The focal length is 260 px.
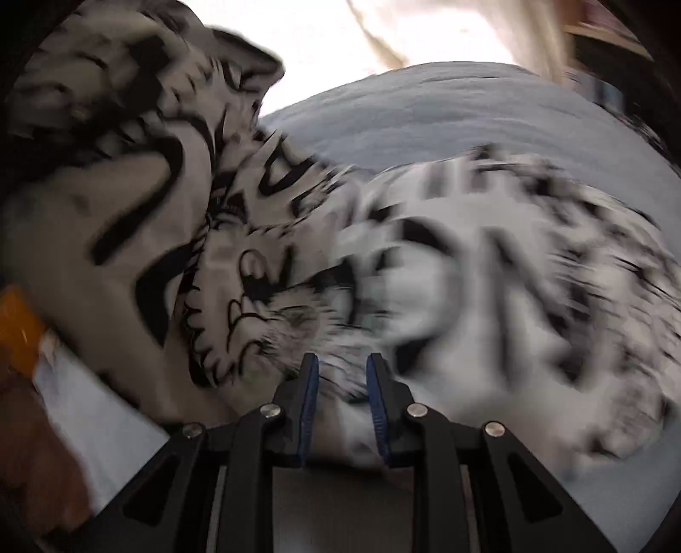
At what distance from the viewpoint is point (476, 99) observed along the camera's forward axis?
35.2 centimetres

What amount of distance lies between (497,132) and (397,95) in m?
0.351

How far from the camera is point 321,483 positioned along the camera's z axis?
11.1cm

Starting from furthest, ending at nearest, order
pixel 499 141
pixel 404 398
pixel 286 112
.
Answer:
pixel 286 112, pixel 499 141, pixel 404 398

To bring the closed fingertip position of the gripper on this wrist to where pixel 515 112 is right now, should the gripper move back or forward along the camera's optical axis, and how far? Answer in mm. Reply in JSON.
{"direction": "forward", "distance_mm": 156}

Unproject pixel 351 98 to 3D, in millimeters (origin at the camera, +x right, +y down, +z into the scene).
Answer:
(28, -564, 600)

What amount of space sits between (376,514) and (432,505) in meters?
0.089

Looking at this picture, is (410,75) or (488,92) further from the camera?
(410,75)

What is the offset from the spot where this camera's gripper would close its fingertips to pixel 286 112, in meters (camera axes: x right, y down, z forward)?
(-0.211, -0.718, 0.669)

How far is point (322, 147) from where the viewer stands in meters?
0.400

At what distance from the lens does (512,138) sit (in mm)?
247

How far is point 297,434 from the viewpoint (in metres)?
0.064

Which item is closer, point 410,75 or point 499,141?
point 499,141

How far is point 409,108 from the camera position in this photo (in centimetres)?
40.2

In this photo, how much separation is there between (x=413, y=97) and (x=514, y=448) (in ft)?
2.067

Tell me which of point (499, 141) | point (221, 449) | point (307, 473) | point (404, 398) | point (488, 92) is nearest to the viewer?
point (221, 449)

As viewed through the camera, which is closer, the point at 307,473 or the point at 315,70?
the point at 307,473

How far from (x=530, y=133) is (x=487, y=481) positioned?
0.405m

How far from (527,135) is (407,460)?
399 millimetres

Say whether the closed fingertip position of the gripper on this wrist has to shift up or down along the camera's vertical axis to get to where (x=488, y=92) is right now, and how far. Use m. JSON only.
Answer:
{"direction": "up", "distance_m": 0.461}

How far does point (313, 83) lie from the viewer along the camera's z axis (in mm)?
865

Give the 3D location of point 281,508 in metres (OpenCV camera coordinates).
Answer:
(-0.034, 0.121, 0.105)

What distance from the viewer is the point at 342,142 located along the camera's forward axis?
38.4 centimetres

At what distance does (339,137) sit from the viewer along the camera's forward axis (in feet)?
1.337

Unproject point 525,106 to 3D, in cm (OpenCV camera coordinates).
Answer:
(33.5, -33.9, 28.9)

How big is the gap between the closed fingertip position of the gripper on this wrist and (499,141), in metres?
0.335
